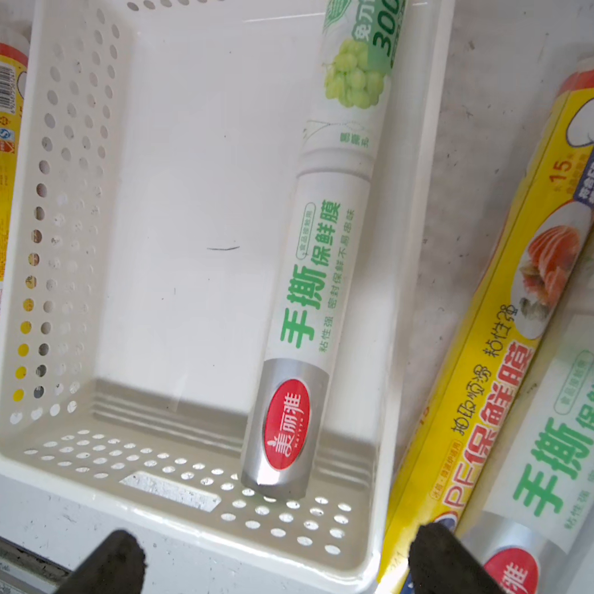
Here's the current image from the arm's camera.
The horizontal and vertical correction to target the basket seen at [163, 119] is 82 mm left and 97 mm up.
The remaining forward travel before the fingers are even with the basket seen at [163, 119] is 284 mm.
